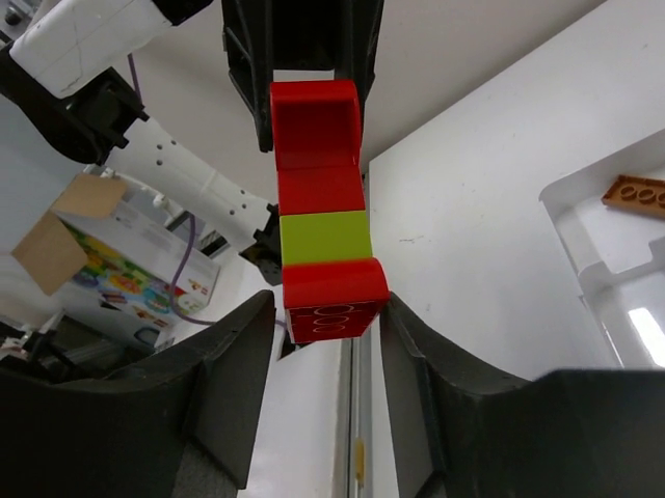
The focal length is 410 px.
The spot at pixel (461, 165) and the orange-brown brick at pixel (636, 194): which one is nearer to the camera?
the orange-brown brick at pixel (636, 194)
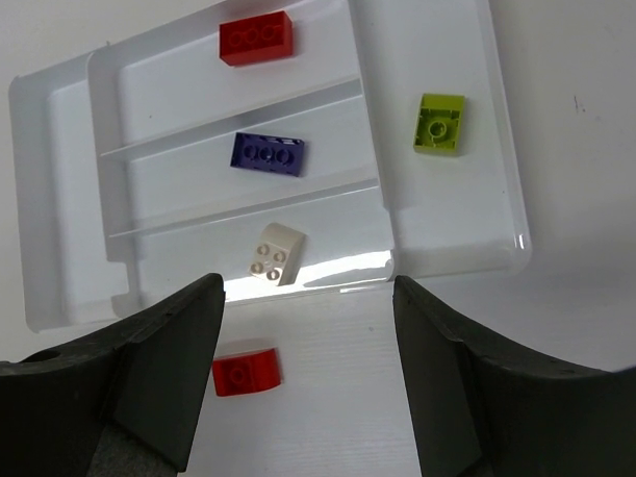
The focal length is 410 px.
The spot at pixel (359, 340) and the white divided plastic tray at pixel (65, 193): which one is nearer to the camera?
the spot at pixel (359, 340)
